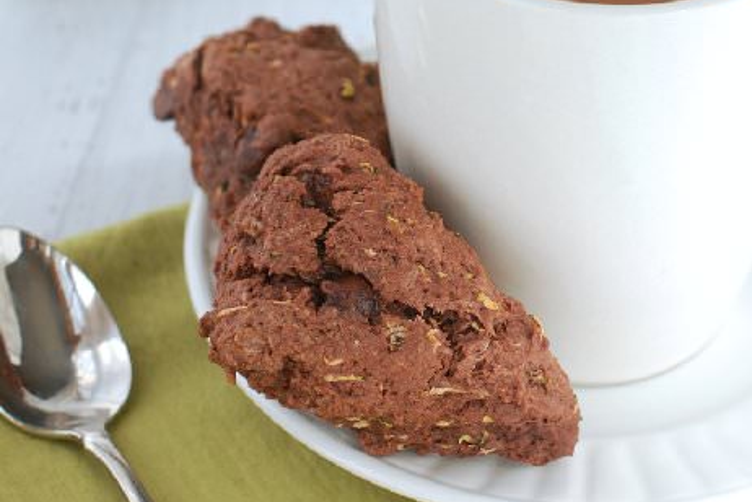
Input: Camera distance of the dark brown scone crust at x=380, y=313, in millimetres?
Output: It's 394mm away.
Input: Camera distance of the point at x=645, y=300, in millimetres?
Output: It's 431mm away.
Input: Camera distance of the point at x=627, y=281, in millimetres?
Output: It's 425mm away.
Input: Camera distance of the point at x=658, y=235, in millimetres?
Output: It's 418mm away.
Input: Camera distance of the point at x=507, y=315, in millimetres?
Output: It's 401mm away.
